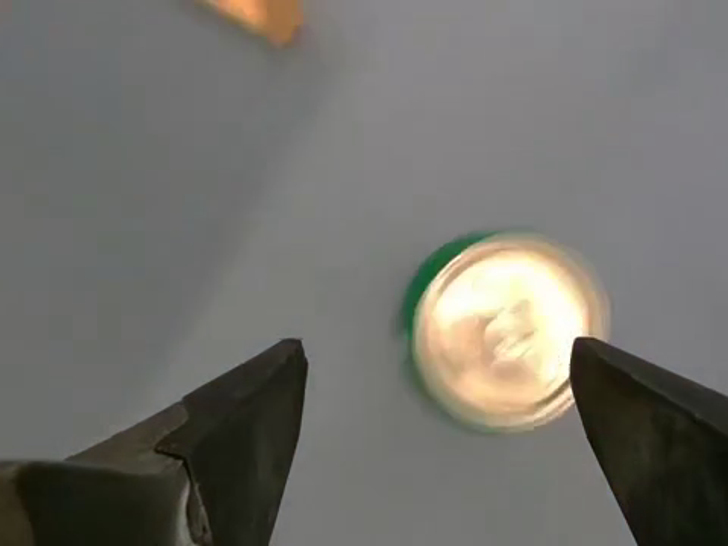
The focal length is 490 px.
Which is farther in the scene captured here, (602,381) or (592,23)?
(592,23)

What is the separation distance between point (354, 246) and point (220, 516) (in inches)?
8.25

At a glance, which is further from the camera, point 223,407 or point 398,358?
point 398,358

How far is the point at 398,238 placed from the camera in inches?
10.72

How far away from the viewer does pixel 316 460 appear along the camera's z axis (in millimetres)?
256

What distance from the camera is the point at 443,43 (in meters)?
0.287

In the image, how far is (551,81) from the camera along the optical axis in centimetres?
28.3

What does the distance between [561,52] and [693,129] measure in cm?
9.1

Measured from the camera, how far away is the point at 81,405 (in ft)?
0.847

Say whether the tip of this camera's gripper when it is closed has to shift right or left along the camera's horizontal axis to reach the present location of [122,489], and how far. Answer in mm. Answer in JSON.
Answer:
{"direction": "left", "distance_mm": 40}

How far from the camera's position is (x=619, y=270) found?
0.271 metres

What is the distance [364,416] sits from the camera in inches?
10.21

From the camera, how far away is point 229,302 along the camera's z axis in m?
0.267

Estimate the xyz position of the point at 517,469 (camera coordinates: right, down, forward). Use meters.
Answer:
(0.082, 0.105, 0.256)

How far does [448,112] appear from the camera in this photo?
0.282m

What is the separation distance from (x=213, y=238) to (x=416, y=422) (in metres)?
0.147

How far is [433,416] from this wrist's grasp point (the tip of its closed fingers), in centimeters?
16.3

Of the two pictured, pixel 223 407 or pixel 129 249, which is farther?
pixel 129 249

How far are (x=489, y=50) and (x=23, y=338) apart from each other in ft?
0.987

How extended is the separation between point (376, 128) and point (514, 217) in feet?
0.307

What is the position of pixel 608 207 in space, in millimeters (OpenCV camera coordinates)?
(142, -38, 276)

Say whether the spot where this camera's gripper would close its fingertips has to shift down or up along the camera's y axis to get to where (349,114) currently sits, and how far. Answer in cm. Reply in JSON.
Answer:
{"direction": "up", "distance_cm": 11.0}

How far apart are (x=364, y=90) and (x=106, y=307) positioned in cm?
18.4

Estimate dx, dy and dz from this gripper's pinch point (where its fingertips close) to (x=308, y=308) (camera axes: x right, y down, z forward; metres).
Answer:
(-0.046, -0.001, 0.158)

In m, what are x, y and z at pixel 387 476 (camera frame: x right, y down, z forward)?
(0.013, 0.107, 0.255)
